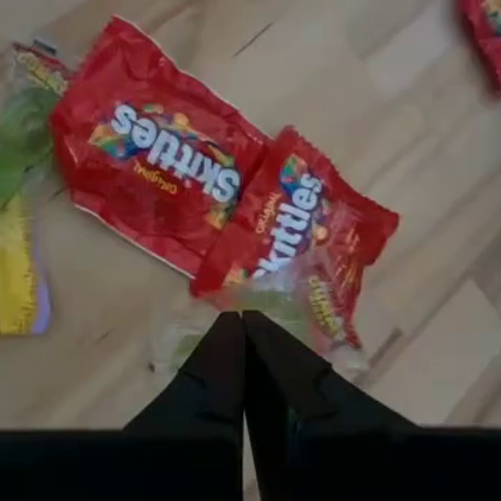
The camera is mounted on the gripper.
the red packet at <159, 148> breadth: 3.0 inches
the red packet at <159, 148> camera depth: 6.8 inches
